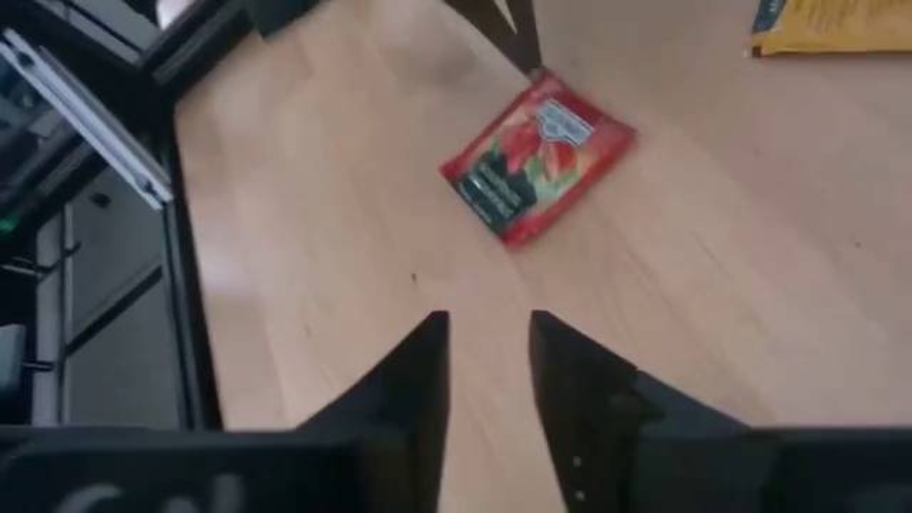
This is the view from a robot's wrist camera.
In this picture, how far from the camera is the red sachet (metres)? 0.220
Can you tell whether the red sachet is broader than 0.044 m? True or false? True.
